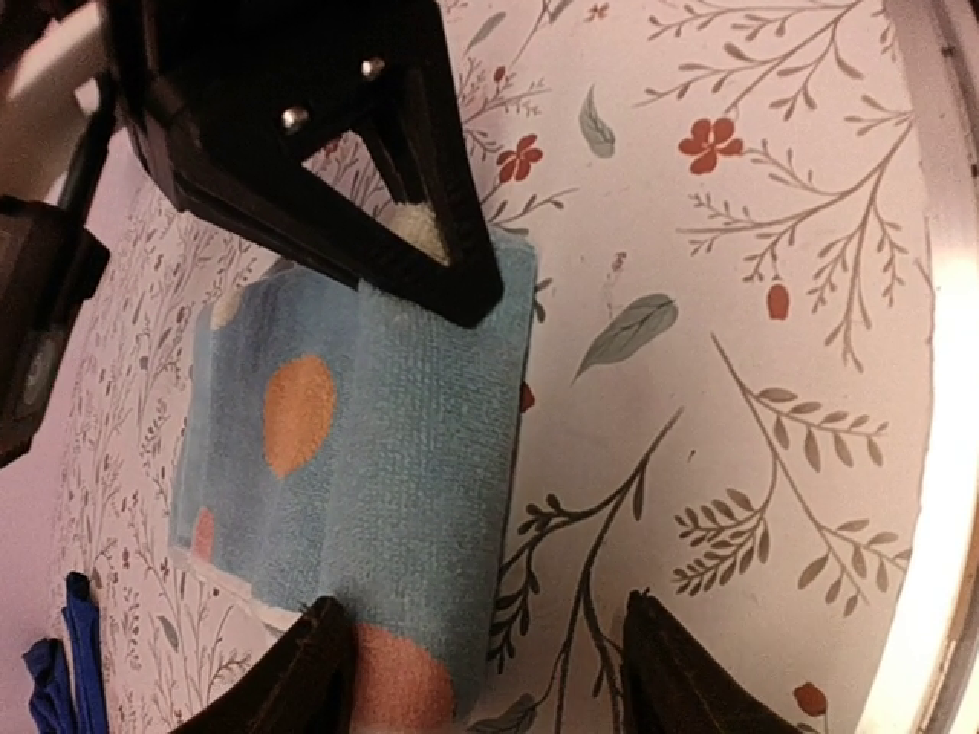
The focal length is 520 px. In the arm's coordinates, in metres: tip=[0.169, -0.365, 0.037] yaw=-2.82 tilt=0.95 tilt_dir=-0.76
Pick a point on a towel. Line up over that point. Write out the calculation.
Towel: at (352, 436)
Spot straight below the gripper: (554, 606)
Error right in the picture ~ -0.031 m
Error up in the picture ~ 0.041 m
Picture right, in the arm's axes = (cos(yaw), sin(yaw)) = (cos(-2.82), sin(-2.82)) = (-0.949, -0.316)
Picture up, in the arm's axes = (-sin(yaw), cos(yaw)) = (0.316, -0.949)
Move = error right * picture right + error up * picture up = -0.031 * (-0.949, -0.316) + 0.041 * (0.316, -0.949) = (0.042, -0.029) m
Target = tip + move = (0.169, -0.365) + (0.042, -0.029) = (0.211, -0.394) m
Distance to move = sqrt(0.042**2 + (-0.029)**2) = 0.051 m
Lined up to begin with (within 0.02 m)? 0.051 >= 0.02, so no
